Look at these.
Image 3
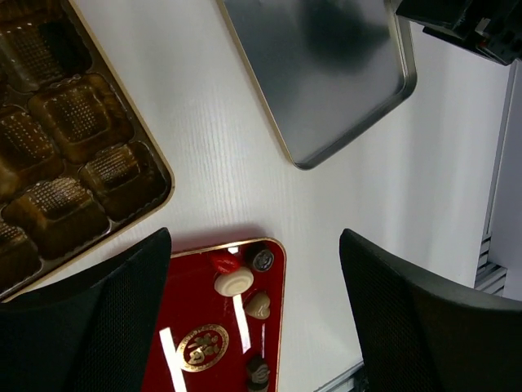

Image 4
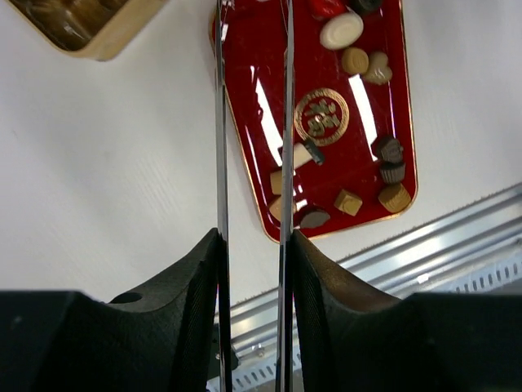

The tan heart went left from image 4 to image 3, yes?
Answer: yes
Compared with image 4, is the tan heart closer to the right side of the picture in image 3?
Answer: no
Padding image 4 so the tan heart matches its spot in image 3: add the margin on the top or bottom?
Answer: top
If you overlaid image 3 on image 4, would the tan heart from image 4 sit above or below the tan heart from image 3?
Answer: above
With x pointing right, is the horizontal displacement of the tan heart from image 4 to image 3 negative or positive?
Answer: negative
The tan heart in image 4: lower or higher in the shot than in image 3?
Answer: higher
